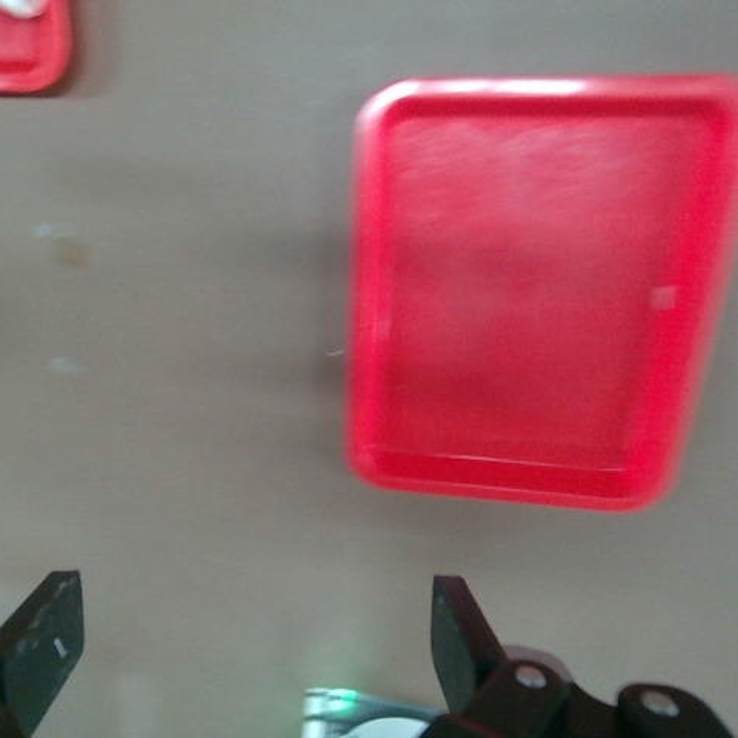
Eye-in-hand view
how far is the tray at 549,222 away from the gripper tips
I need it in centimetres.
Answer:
39.5 cm
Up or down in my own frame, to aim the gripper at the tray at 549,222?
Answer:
up
